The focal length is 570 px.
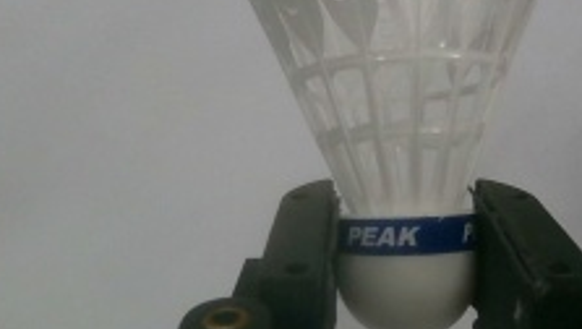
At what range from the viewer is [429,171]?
0.283 feet

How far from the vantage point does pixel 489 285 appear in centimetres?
8.6

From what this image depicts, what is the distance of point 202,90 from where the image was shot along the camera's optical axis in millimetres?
303

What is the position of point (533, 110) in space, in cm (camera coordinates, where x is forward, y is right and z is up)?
(33.8, 15.0, 3.3)

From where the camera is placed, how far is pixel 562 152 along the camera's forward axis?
13.02 inches

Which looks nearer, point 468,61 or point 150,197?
point 468,61

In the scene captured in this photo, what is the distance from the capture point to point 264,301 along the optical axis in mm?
74

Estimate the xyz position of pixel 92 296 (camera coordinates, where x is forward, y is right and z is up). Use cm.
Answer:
(25.6, -8.6, -5.8)

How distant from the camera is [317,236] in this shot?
86mm

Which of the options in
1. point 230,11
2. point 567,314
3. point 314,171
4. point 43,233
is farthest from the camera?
point 230,11

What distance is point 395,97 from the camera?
0.270 feet

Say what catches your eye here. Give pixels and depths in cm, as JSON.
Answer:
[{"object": "white feathered shuttlecock", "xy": [403, 77], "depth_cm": 8.1}]

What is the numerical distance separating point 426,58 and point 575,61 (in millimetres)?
329

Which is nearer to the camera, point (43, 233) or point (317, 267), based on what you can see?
point (317, 267)

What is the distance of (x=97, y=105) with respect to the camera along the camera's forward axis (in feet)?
0.951

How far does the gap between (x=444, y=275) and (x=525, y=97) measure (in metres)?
0.286

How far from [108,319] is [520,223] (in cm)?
21.2

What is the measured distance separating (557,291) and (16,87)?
0.277m
